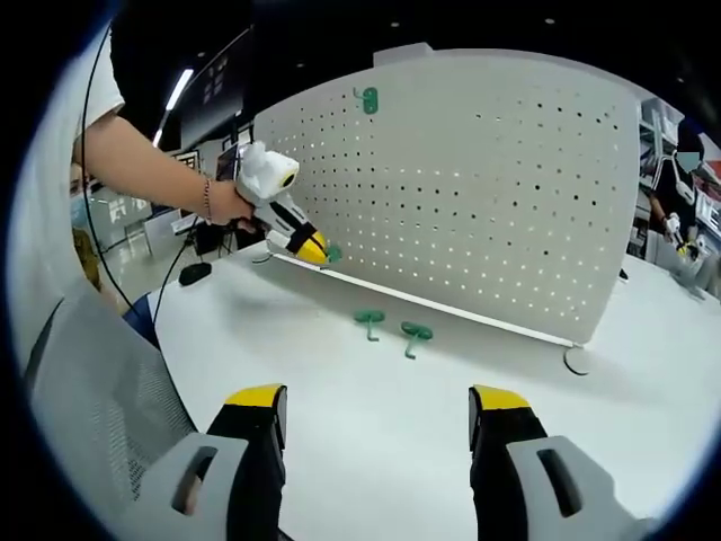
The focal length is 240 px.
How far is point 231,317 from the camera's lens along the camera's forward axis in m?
0.351

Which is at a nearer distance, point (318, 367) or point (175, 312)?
point (318, 367)

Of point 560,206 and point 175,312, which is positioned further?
point 175,312

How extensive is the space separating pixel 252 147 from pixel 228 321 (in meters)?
0.273

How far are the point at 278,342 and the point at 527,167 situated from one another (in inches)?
15.34

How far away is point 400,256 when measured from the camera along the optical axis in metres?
0.371

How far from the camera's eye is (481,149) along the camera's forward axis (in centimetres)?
23.7

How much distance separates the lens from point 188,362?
24.8cm

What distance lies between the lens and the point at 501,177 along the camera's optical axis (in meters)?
0.239

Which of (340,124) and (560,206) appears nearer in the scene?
(560,206)

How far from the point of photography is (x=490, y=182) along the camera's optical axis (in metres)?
0.249

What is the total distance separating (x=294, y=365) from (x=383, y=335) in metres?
0.125

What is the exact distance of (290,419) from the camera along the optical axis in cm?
19.8

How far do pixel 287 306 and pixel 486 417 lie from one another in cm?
36.8

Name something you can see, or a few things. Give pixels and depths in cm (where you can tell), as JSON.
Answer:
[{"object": "grey mesh chair", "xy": [100, 406]}, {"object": "white pegboard", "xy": [484, 193], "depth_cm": 26.0}, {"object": "white table", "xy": [372, 451], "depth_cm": 17.1}]

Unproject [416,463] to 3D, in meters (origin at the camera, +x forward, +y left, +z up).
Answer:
(0.158, -0.036, -0.161)

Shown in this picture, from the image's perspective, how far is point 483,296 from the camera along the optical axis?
317mm

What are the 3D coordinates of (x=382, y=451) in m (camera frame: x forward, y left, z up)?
(0.171, -0.007, -0.155)
